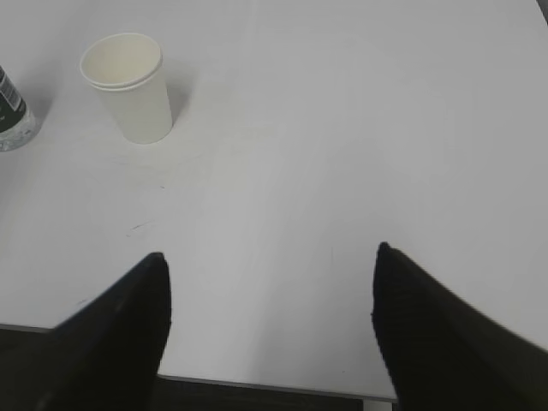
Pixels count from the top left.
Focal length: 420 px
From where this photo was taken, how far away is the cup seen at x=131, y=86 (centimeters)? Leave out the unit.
36.3
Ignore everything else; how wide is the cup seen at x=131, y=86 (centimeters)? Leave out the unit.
6.3
